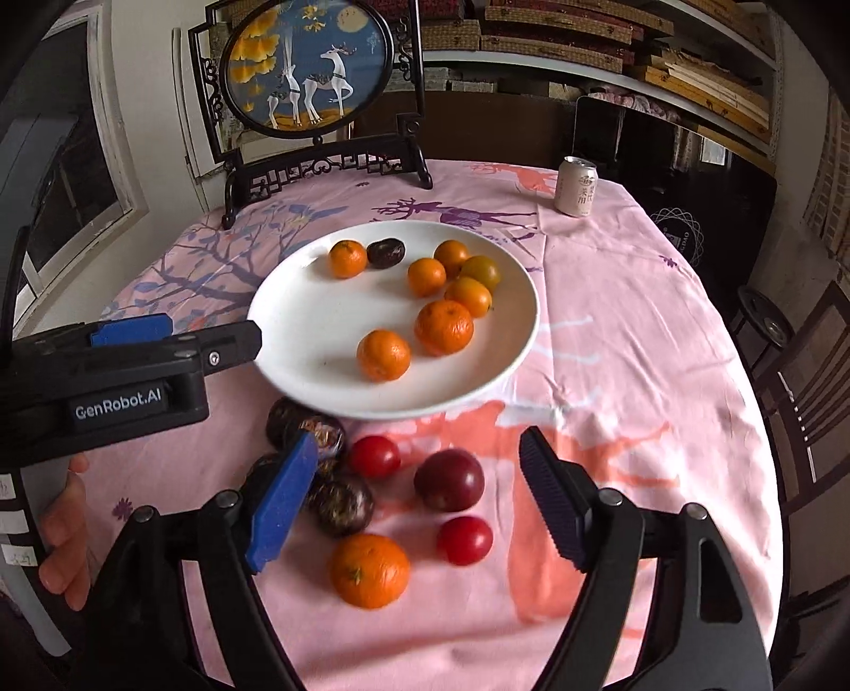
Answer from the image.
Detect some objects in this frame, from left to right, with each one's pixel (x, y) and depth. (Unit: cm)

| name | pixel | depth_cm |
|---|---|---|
| dark wrinkled fruit | [287, 416] | 20.8 |
| white plate | [312, 322] | 29.1 |
| dark wrinkled fruit | [342, 504] | 16.8 |
| yellow-orange tomato | [347, 259] | 31.3 |
| red cherry tomato | [373, 456] | 18.7 |
| dark wrinkled fruit | [385, 253] | 32.9 |
| yellow-orange tomato | [426, 276] | 29.0 |
| dark purple grape | [450, 480] | 16.5 |
| yellow-orange tomato | [452, 254] | 30.6 |
| red cherry tomato | [464, 540] | 14.9 |
| yellow-orange tomato | [468, 292] | 26.5 |
| yellow-orange tomato | [482, 269] | 28.5 |
| white beverage can | [577, 179] | 40.4 |

